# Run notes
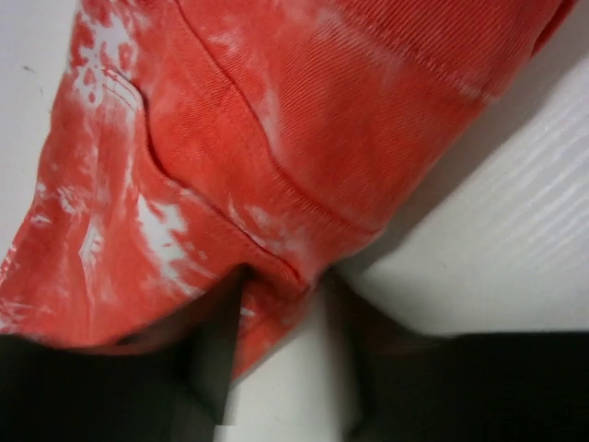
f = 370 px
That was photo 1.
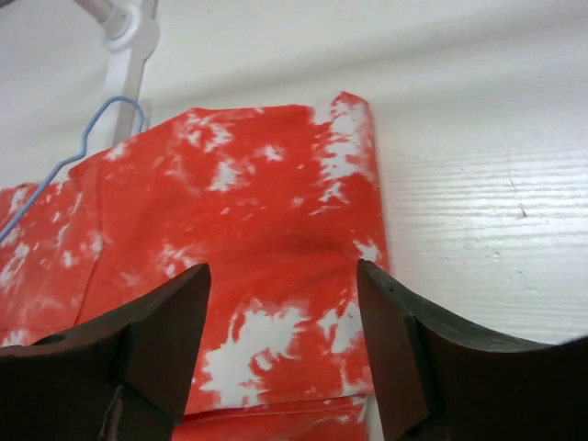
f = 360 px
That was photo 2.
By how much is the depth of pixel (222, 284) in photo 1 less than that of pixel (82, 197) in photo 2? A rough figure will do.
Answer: 178 mm
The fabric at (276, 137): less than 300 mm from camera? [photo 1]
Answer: yes
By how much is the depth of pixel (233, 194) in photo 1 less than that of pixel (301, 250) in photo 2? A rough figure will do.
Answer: 98 mm
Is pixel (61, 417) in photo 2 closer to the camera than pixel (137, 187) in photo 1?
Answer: yes
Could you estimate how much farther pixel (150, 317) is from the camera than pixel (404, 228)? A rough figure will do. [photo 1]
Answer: approx. 28 mm
